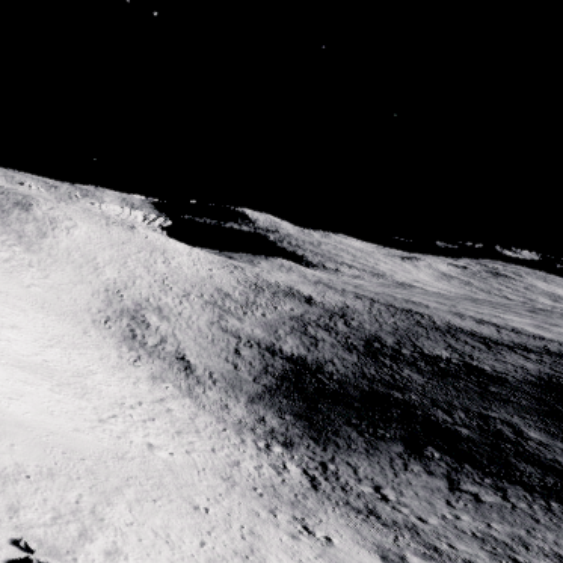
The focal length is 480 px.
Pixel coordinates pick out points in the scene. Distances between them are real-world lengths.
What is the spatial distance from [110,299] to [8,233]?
1583cm

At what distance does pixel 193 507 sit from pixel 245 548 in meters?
3.85

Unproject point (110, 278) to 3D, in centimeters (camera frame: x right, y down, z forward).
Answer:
(-2303, -29, 6328)

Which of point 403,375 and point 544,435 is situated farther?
point 403,375

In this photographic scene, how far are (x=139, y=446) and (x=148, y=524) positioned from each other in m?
10.2

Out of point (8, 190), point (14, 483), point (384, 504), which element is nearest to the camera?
point (14, 483)

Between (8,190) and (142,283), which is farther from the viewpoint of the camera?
(8,190)

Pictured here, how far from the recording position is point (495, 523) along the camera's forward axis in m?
29.2

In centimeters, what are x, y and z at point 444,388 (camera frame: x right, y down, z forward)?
(1816, 1220, 5588)

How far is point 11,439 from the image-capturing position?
59.8 feet

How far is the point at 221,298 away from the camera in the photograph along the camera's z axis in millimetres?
74747

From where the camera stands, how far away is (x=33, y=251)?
58130mm

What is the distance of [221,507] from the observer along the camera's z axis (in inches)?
901

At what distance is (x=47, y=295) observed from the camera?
5034cm

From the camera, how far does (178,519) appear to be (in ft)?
62.6

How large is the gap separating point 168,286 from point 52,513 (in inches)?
2257

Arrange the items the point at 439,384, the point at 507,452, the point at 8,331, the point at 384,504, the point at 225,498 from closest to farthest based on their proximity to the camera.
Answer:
1. the point at 225,498
2. the point at 384,504
3. the point at 8,331
4. the point at 507,452
5. the point at 439,384

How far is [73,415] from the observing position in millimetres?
25486

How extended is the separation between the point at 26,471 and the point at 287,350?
4627 centimetres

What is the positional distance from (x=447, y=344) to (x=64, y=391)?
59808 millimetres

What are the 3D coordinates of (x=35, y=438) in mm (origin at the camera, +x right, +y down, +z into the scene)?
(-10479, 6695, 19772)

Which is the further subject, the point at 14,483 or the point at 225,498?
the point at 225,498
